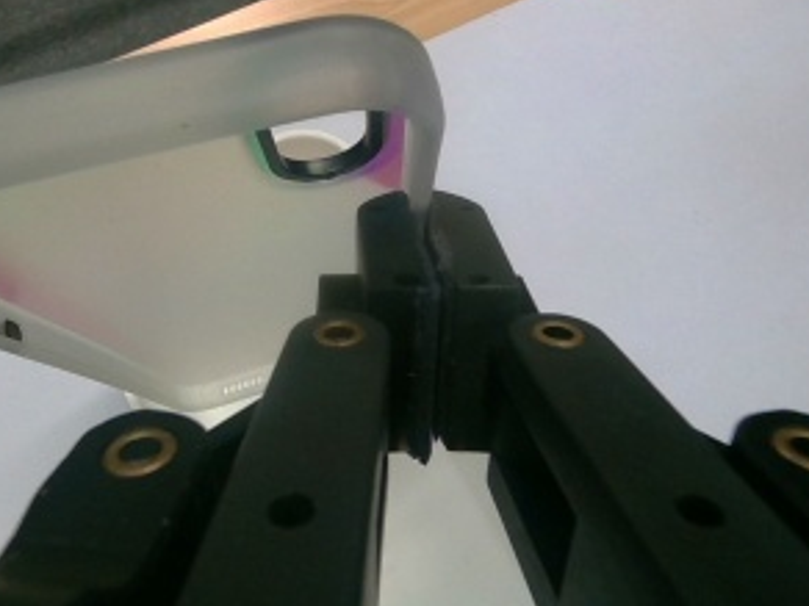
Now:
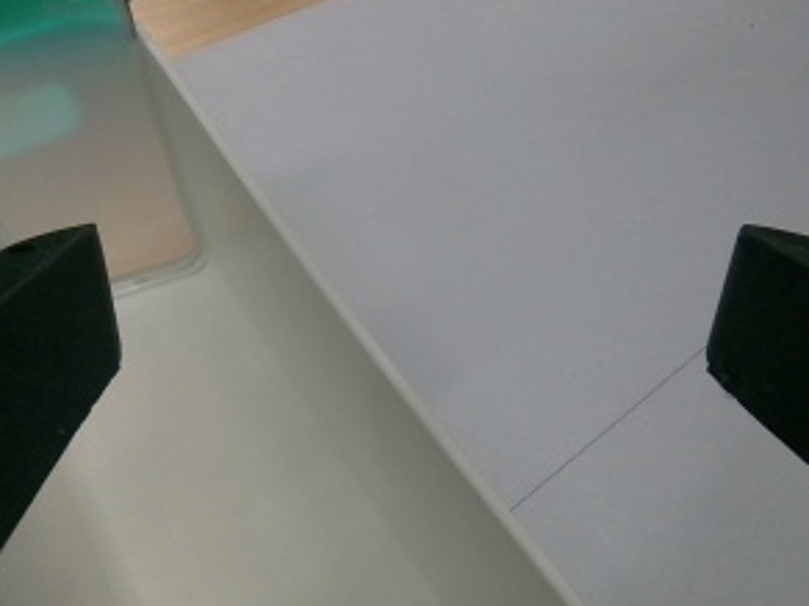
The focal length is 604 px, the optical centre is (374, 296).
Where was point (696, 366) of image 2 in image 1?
out of view
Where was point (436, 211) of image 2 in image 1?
[596, 288]
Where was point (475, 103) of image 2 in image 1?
[637, 157]
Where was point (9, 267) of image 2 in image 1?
on the gripper
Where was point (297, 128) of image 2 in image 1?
[454, 179]
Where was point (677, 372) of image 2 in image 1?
out of view
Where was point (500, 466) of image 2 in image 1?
hidden
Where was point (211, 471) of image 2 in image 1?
[389, 560]
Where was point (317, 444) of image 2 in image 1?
[485, 540]
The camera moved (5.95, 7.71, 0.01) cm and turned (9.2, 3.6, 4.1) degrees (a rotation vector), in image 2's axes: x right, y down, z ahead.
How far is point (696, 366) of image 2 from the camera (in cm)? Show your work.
Same point in image 1: out of view, so can't triangulate
Depth ≈ 25.3 cm
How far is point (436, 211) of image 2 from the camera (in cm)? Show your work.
Same point in image 1: (596, 288)
Lens distortion: small
Corrected for the turn = (596, 288) rotated by (-9.2, -3.6, -4.1) degrees = (558, 370)
Parallax in y = 370 - 211 = 159 px
Pixels from centre = 370 - 296 = 74 px
Depth = (focal length * move down - pixels from centre * move ahead) / parallax = (604 * 7.71 - 74 * 0.01) / 159 = (4656.84 - 0.74) / 159 = 4656.1 / 159 = 29.3 cm
